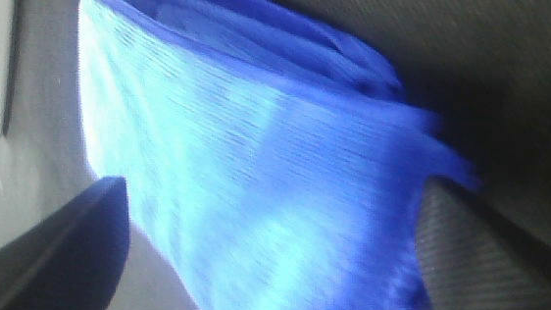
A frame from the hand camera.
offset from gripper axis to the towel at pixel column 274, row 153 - 0.1 centimeters right, 0.4 centimeters up
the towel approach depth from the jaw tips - 2.2 centimeters
